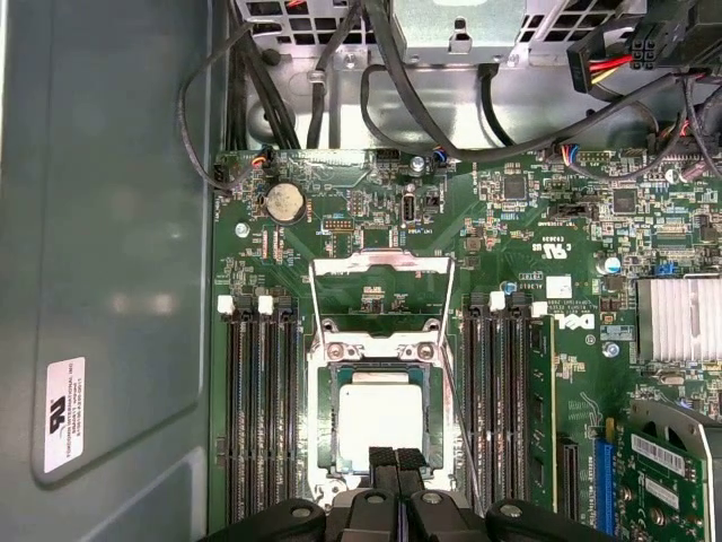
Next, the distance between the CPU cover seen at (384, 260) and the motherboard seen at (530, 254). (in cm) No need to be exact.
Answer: 8 centimetres
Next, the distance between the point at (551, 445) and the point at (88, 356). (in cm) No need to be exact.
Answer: 19 centimetres
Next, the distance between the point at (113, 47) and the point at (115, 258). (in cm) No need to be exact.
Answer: 7 centimetres
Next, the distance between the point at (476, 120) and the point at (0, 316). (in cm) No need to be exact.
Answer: 23 centimetres
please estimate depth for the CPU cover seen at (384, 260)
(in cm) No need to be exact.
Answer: 24 centimetres
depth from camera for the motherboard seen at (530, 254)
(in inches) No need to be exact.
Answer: 9 inches
